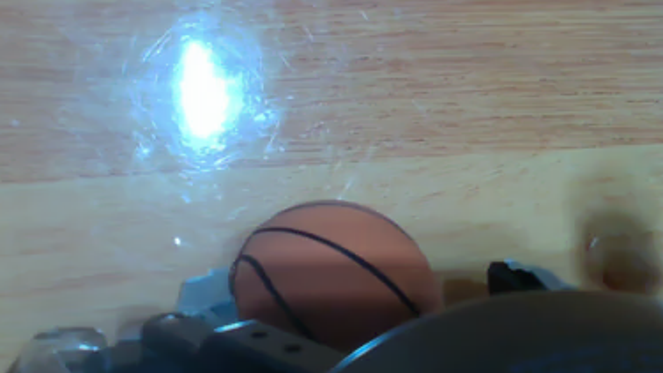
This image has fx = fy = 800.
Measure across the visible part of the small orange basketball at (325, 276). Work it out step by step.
Real span ~ 6.1 cm
Edge pixels: (239, 316), (408, 239)
Apparent span = sqrt((408 - 239)**2 + (316 - 239)**2) = 186 px
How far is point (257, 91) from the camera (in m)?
0.266
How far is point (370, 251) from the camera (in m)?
0.245
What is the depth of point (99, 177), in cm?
26.3
